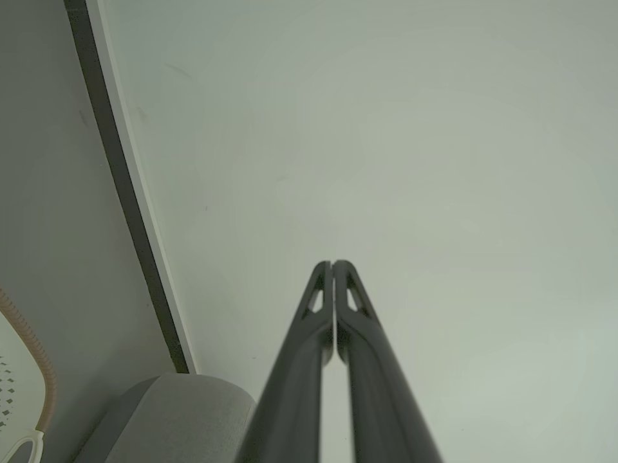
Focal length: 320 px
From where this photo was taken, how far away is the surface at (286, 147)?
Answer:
66.2 cm
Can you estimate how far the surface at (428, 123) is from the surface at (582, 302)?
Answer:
64.3 cm
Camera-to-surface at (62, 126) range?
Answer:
58.7 cm
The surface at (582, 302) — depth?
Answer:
75.7 cm
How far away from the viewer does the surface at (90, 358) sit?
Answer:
65.1 cm
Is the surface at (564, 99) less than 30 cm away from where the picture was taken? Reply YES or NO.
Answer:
NO
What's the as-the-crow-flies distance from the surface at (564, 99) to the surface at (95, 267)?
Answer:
100.8 cm
